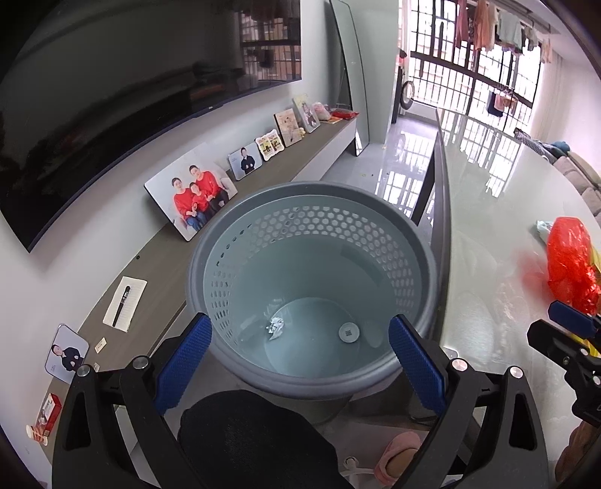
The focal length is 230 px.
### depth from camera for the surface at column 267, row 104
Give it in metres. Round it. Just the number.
1.00

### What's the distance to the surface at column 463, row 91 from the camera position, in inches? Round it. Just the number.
90

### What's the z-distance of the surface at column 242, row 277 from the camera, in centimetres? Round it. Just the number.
33

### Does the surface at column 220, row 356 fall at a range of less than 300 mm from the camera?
Yes

